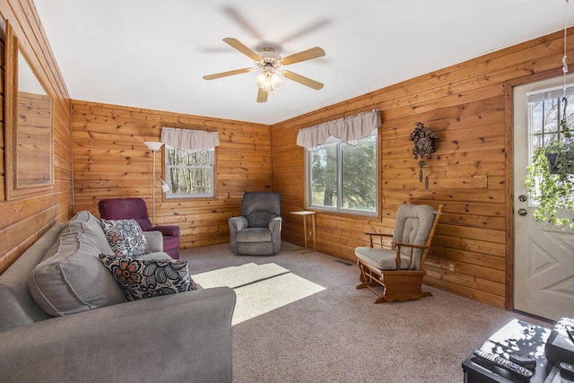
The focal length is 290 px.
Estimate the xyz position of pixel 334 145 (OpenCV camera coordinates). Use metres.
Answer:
(0.79, -0.76, 4.77)

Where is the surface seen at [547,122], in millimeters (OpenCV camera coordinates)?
(2196, -582, 2408)

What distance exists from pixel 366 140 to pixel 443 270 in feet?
6.46

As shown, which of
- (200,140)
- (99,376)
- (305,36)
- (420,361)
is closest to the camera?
(99,376)

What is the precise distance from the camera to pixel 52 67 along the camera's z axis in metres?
2.71

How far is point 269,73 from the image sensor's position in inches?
108

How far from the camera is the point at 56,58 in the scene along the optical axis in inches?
111

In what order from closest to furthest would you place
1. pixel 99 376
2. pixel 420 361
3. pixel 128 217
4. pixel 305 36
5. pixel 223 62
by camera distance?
pixel 99 376, pixel 420 361, pixel 305 36, pixel 223 62, pixel 128 217

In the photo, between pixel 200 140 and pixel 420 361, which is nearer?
pixel 420 361

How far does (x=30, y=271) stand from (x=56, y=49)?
238 cm

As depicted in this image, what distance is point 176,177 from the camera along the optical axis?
5.12 meters

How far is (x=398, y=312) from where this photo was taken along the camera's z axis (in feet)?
8.54

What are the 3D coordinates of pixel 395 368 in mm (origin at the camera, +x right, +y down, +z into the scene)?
(696, 1138, 1841)

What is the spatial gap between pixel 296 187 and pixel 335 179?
0.95m

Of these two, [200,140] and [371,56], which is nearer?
[371,56]

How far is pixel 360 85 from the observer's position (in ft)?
12.1

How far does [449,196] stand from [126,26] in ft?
11.3

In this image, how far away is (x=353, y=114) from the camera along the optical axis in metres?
4.20

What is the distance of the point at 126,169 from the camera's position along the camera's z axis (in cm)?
463

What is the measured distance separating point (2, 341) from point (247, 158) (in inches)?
194

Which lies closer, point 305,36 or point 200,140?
point 305,36

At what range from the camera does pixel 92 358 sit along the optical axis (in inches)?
44.6

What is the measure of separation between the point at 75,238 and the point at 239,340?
1.32m
